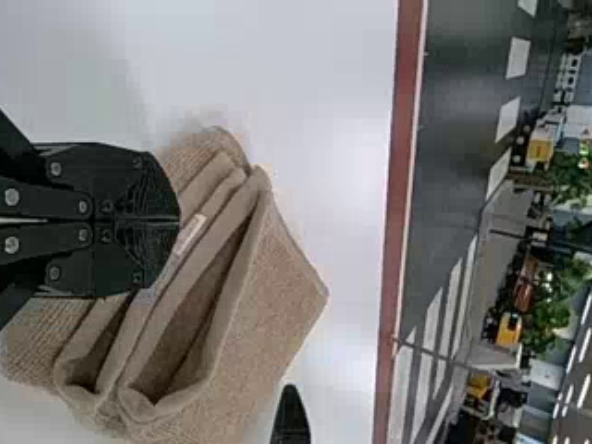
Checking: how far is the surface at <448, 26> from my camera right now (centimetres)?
around 326.1 centimetres

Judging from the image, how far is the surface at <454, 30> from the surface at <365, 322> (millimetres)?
around 3562 millimetres

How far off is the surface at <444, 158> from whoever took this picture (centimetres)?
around 393.9 centimetres

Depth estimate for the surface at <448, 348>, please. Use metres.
around 6.026 metres

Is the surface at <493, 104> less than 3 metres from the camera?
nope

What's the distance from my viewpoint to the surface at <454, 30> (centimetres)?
around 340.0 centimetres

